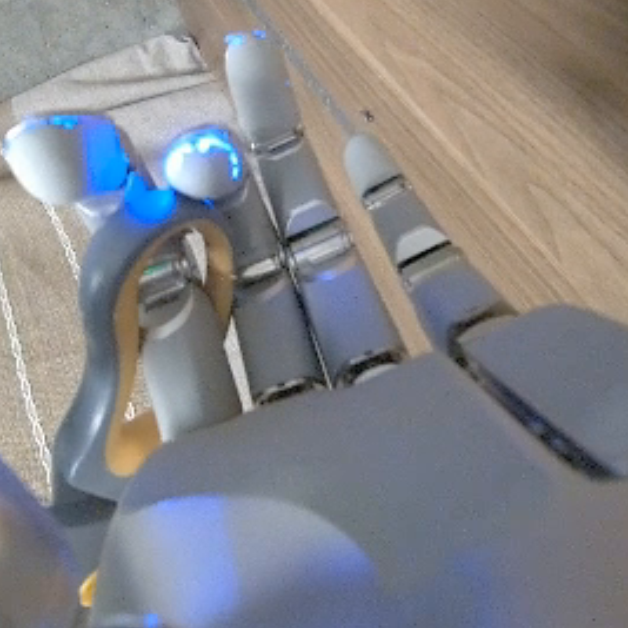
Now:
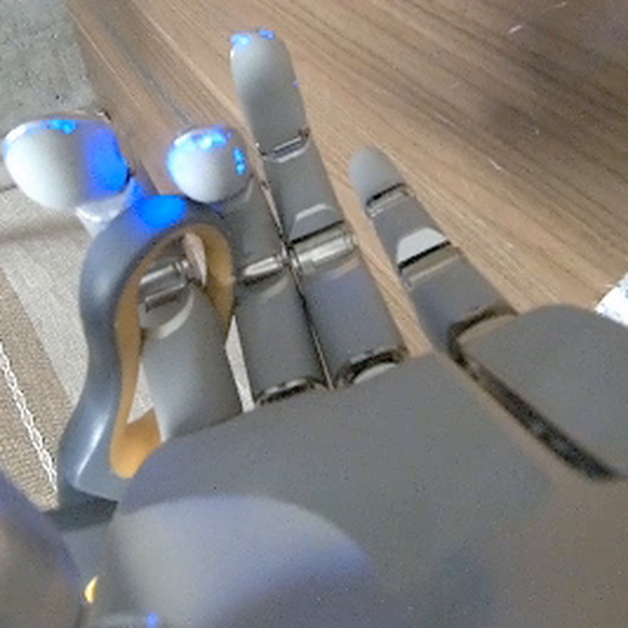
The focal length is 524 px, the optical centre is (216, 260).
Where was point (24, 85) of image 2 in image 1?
[111, 6]
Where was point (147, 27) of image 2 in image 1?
out of view
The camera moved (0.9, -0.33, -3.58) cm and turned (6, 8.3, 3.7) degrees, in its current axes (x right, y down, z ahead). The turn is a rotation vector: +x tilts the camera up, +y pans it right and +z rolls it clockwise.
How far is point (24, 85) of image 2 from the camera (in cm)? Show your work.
Same point in image 1: (111, 6)
Lens distortion: small, but non-square pixels can throw off triangulation
Estimated depth ~ 94.0 cm
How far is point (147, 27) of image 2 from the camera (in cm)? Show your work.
Same point in image 1: out of view, so can't triangulate
Estimated depth ~ 55.8 cm
